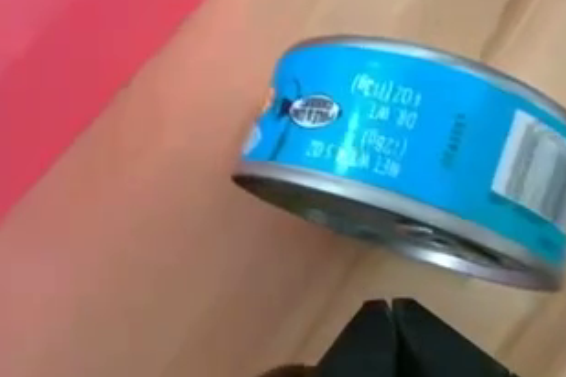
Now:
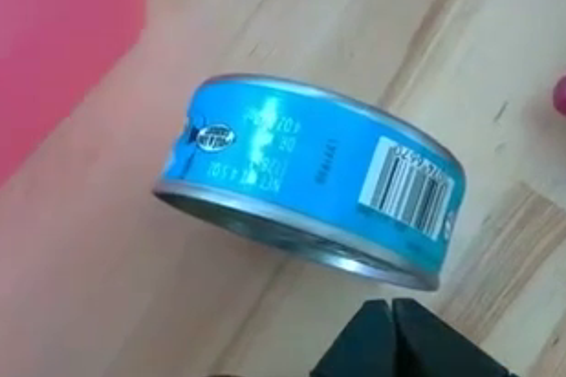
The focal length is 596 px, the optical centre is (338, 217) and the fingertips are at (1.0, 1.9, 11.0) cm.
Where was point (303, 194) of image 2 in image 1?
[424, 179]
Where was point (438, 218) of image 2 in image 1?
out of view
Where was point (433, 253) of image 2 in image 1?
[562, 248]
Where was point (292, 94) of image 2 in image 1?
[410, 58]
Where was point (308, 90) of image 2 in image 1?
[429, 54]
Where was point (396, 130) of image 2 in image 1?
[532, 103]
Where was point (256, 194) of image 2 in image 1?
[368, 178]
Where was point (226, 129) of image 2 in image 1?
[328, 100]
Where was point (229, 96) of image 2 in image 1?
[330, 61]
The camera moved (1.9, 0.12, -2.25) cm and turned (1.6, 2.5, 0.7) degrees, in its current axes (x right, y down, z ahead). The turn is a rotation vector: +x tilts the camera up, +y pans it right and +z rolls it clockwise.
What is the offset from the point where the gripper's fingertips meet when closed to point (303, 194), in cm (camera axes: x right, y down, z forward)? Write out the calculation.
Same point in image 1: (424, 179)
Lens distortion: small
Without the rotation = (424, 179) rotated by (-1.6, -2.5, -0.7) degrees = (397, 195)
Parallax in x = 397 - 303 = 94 px
Pixels from centre = 397 - 338 = 59 px
Depth = (focal length * move right - pixels from centre * move ahead) / parallax = (596 * 1.9 - 59 * (-2.25)) / 94 = (1132.4 - (-132.75)) / 94 = 1265.15 / 94 = 13.5 cm
Right of the camera = (x - centre x) * depth / focal length = (303 - 338) * 13.5 / 596 = -0.8 cm
Down from the camera = (y - centre y) * depth / focal length = (194 - 217) * 13.5 / 596 = -0.5 cm
Offset = (right, down, depth) - fingertips = (-0.8, -0.5, 13.5) - (1.0, 1.9, 11.0) = (-1.8, -2.4, 2.5) cm
Is that point where the fingertips would close? no
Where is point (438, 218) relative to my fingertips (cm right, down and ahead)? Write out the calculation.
Same point in image 1: out of view, so can't triangulate
Depth by eye: about 15.0 cm
Right of the camera = (x - centre x) * depth / focal length = (438 - 338) * 15.0 / 596 = 2.5 cm
Down from the camera = (y - centre y) * depth / focal length = (218 - 217) * 15.0 / 596 = 0.0 cm
Offset = (right, down, depth) - fingertips = (2.5, 0.0, 15.0) - (1.0, 1.9, 11.0) = (1.5, -1.9, 4.0) cm
Is that point where the fingertips would close? no
